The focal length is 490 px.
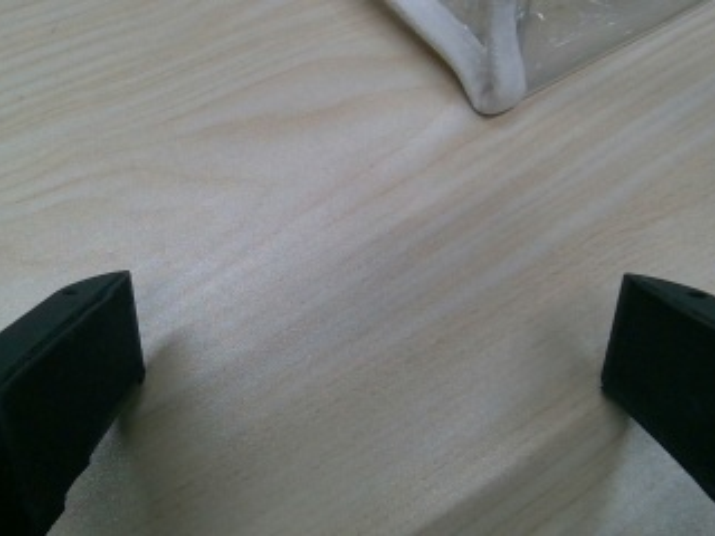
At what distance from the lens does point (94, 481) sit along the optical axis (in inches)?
3.61

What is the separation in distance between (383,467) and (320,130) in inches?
3.33

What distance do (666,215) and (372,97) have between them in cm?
8.1

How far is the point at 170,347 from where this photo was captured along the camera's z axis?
0.339 ft

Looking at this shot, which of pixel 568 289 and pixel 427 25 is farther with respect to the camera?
pixel 427 25

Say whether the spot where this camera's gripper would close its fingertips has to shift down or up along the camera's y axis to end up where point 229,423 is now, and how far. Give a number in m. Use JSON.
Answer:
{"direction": "down", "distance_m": 0.024}

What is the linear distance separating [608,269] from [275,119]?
0.299ft

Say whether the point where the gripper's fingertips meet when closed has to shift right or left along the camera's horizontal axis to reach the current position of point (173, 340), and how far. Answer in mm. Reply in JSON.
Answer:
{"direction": "left", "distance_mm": 43}

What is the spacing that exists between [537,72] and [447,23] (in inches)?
1.15

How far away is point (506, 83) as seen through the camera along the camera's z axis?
137 millimetres

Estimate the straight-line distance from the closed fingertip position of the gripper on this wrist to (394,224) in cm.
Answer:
2.0

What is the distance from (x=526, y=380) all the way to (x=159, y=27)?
141 millimetres

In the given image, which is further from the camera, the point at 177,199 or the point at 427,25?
the point at 427,25

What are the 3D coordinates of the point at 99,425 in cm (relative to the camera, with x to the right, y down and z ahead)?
(-4.0, 2.4, 7.2)

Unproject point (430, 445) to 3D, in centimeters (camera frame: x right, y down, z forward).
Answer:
(1.4, 3.6, 9.8)

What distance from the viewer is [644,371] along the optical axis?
0.08 m

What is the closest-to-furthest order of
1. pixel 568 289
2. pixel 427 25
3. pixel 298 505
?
pixel 298 505 → pixel 568 289 → pixel 427 25

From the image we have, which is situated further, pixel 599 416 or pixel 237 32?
pixel 237 32

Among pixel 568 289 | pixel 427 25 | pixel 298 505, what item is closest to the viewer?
pixel 298 505

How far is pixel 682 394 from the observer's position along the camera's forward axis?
72mm

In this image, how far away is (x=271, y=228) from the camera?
11.6 cm

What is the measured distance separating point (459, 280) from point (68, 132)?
0.11 m

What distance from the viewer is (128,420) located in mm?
97

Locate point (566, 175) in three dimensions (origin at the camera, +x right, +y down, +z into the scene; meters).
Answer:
(0.053, -0.024, 0.127)

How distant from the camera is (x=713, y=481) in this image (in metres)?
0.07

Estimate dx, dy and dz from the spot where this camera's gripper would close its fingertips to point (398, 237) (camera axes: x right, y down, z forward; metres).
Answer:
(0.007, -0.015, 0.003)

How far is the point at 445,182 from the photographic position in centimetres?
12.4
